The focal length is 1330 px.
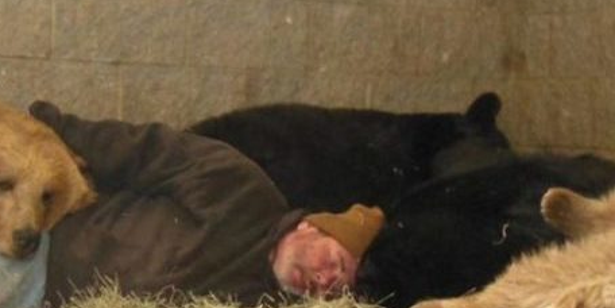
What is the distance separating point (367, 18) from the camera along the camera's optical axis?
23.2 ft

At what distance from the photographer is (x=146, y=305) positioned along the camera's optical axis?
445 cm

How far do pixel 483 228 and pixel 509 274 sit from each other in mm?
990

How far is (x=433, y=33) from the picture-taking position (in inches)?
290

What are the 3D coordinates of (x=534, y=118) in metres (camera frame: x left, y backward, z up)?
(-1.27, -7.50, 0.20)

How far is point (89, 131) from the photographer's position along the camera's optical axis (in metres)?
5.12

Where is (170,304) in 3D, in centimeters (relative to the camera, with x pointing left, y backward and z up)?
(47, -456, -52)

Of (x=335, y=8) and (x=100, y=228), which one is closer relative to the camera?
(x=100, y=228)

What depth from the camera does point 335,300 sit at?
15.1 feet

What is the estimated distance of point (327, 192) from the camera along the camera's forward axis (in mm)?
5738

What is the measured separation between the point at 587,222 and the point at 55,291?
184 cm

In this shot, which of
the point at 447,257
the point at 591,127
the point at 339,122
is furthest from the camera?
the point at 591,127

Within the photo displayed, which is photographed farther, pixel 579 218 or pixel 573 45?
pixel 573 45

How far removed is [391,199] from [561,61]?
1977mm

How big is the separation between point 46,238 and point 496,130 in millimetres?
2463

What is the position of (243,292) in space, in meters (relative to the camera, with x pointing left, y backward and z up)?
(0.23, -4.77, -0.50)

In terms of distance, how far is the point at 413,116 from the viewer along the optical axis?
244 inches

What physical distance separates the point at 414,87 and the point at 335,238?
2.59 m

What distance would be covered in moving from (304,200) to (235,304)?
3.79 feet

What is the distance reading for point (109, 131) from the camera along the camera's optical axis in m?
5.14

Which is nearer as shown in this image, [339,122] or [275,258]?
[275,258]

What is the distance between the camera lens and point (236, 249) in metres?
4.82

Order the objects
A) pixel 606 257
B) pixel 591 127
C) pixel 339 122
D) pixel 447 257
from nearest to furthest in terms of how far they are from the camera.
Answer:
pixel 606 257 < pixel 447 257 < pixel 339 122 < pixel 591 127
